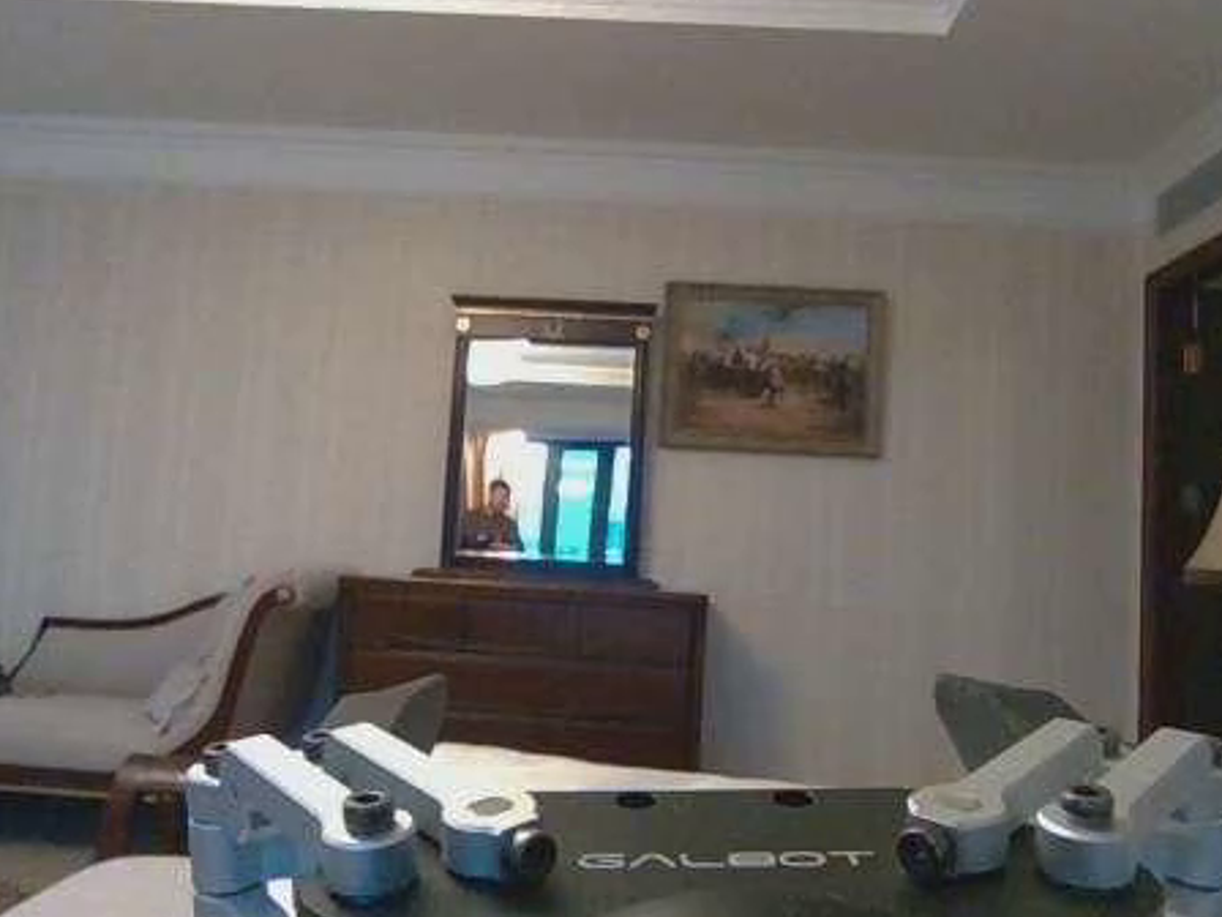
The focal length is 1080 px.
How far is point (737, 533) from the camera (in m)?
3.766
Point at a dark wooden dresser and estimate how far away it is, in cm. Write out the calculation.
Location: (571, 670)
Edge pixels: (343, 656), (702, 680)
Size in the image = √((702 − 343)² + (680 − 656)²) = 360 px
Physical size ≈ 109.6 cm
Distance from the camera = focal length × physical size / size in the image = 1080 × 109.6 / 360 = 328.8 cm
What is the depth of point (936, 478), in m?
3.777
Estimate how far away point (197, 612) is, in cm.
370.8
